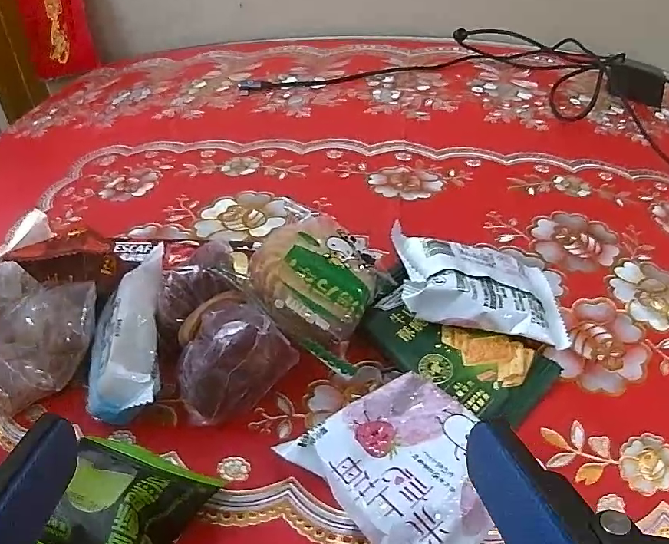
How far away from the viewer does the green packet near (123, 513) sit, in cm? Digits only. 12.2
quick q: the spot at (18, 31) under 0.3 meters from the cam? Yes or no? No
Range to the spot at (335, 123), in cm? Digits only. 37.5
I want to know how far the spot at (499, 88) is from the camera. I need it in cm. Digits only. 42.5
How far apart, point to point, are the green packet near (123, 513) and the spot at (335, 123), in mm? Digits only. 327
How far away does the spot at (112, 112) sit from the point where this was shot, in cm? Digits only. 45.5
